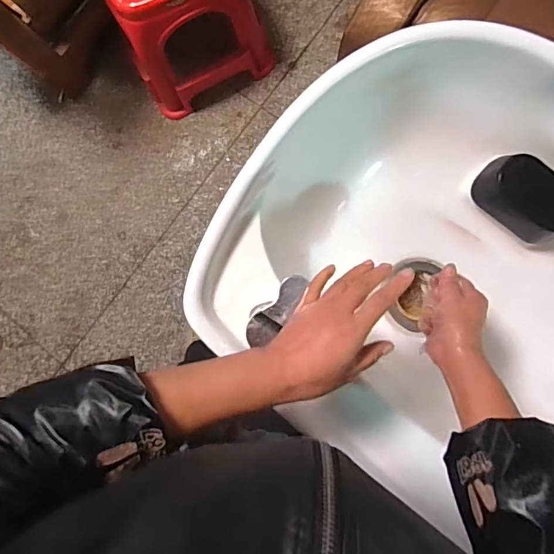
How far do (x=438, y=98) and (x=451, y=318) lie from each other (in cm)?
28.2

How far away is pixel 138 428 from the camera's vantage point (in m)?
0.328

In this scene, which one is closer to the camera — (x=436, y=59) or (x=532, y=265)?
(x=436, y=59)

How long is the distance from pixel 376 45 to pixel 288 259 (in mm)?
298

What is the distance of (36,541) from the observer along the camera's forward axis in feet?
0.694

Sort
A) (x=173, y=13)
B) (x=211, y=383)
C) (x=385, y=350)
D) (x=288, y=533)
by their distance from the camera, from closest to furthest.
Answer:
(x=288, y=533), (x=211, y=383), (x=385, y=350), (x=173, y=13)

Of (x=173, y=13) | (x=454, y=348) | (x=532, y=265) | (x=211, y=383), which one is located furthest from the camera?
(x=173, y=13)

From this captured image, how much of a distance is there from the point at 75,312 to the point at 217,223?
3.160 feet

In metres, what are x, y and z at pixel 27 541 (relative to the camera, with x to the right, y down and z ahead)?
(-0.111, 0.115, 0.211)

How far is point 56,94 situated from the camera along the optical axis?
1.252 m

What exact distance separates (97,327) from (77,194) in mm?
400

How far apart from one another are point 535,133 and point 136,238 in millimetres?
1042

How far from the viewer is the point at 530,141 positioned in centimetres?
59.9

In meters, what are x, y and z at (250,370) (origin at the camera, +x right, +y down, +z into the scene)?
(-0.023, 0.073, 0.386)

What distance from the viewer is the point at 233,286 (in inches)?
22.02

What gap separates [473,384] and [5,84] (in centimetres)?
153.8

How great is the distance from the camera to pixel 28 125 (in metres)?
1.308

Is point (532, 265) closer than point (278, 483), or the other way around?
point (278, 483)

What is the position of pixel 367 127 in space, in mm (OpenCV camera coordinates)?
(121, -204, 592)

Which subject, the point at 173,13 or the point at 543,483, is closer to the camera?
the point at 543,483

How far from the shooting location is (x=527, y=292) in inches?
25.74

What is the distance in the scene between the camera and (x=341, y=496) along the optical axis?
26.5cm

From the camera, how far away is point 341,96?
0.525 meters
